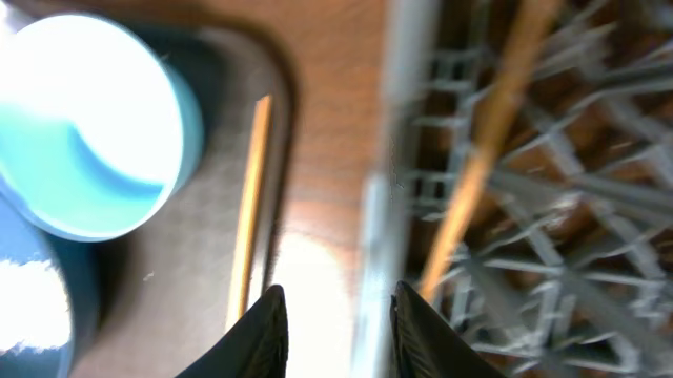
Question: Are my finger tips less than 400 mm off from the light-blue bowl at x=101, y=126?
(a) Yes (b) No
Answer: a

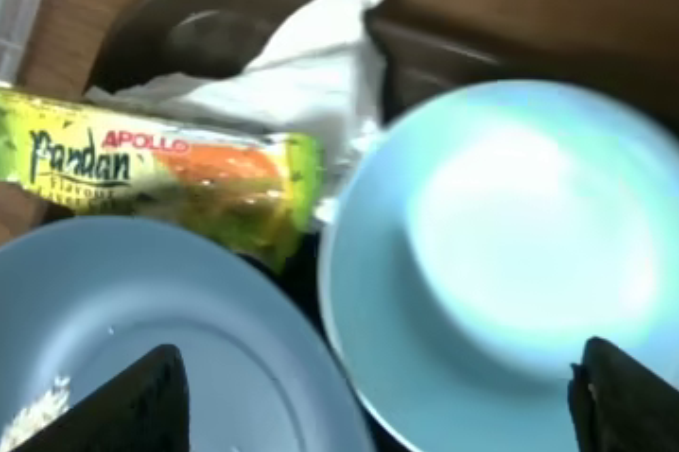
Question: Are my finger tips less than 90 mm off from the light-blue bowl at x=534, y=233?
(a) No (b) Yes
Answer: a

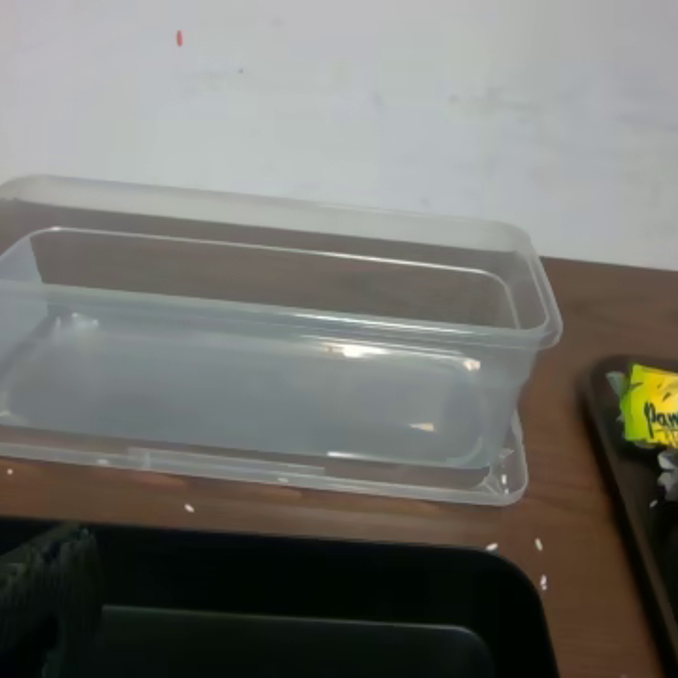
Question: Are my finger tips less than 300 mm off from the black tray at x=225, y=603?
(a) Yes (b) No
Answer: a

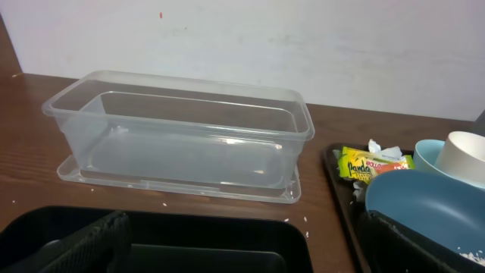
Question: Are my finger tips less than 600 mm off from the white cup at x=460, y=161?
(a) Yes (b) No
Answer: a

